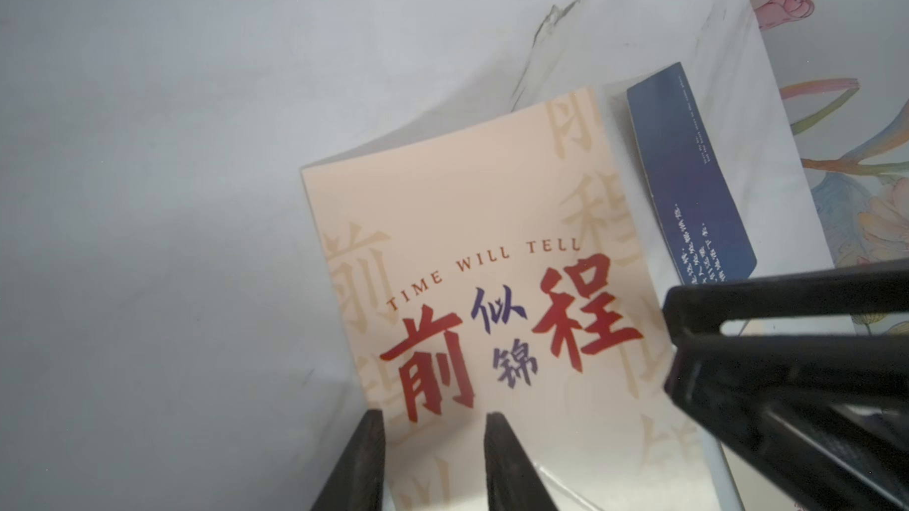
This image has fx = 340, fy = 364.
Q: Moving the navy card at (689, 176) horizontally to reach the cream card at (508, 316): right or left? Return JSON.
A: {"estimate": "left"}
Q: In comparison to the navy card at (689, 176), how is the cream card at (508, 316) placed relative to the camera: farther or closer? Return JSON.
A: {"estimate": "closer"}
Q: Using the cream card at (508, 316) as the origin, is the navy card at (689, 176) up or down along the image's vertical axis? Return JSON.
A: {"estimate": "up"}
